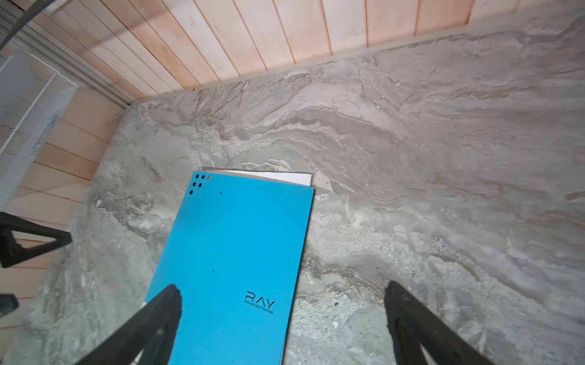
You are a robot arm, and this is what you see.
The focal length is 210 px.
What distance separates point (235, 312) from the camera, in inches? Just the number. 10.5
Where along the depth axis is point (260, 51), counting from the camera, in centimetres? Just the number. 43.0
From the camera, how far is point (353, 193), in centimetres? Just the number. 26.9
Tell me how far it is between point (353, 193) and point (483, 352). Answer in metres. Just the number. 0.172
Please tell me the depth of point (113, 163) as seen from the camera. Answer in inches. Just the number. 22.7
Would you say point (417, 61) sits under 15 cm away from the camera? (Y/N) N
